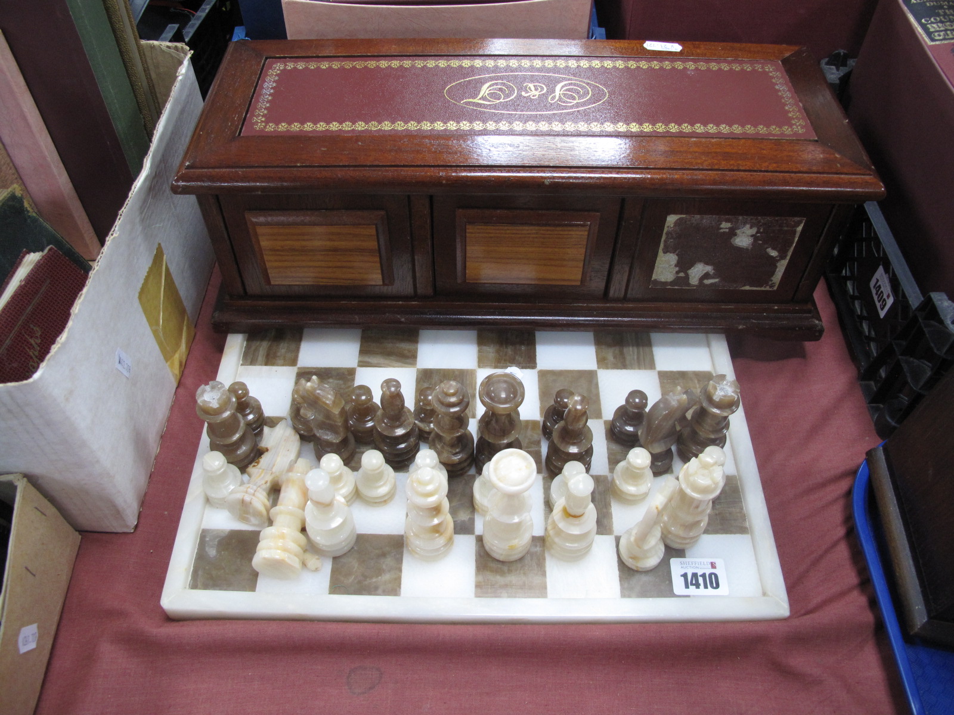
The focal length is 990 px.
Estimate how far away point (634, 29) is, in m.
0.79
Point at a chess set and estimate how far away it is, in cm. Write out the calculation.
Pixel: (467, 557)
Endpoints: (191, 491), (758, 491)
Size in the image = 758 - 191 = 567 px
True size ~ 34.2 cm
Distance = focal length * true size / size in the image = 990 * 34.2 / 567 = 59.7 cm
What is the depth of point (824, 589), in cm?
58.7
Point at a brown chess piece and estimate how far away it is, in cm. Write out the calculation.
Pixel: (498, 417)
Endpoints: (479, 473), (507, 373)
Size in the image = sqrt((507 - 479)**2 + (473 - 373)**2) = 104 px
True size ~ 6.1 cm
Distance = focal length * true size / size in the image = 990 * 6.1 / 104 = 58.1 cm
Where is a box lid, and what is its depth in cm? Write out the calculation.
Pixel: (522, 121)
Endpoints: (203, 117), (846, 126)
Size in the image = sqrt((846 - 203)**2 + (126 - 117)**2) = 643 px
True size ~ 40.0 cm
Distance = focal length * true size / size in the image = 990 * 40.0 / 643 = 61.6 cm
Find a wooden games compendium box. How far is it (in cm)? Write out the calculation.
Pixel: (521, 183)
Endpoints: (177, 179), (879, 188)
Size in the image = sqrt((879 - 177)**2 + (188 - 179)**2) = 702 px
True size ~ 44.0 cm
Distance = focal length * true size / size in the image = 990 * 44.0 / 702 = 62.1 cm
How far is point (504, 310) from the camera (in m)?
0.66
